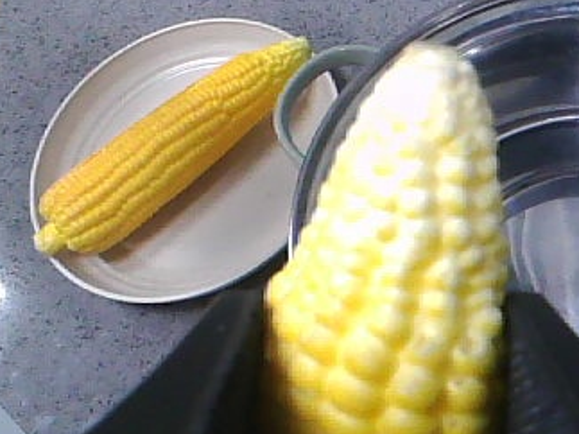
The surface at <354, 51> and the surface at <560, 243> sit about 0.135 metres from each other.
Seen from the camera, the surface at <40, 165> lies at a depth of 0.538 metres.
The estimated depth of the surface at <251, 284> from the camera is 0.473 metres.
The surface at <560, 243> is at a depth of 0.417 metres.
